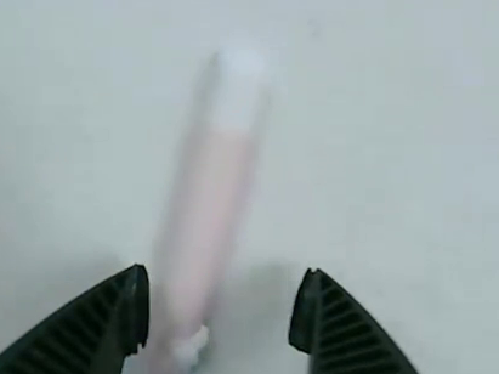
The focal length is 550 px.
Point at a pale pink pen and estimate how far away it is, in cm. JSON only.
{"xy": [215, 176], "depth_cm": 14.2}
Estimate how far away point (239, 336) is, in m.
0.151
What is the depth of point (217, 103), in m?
0.139
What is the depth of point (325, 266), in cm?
14.3
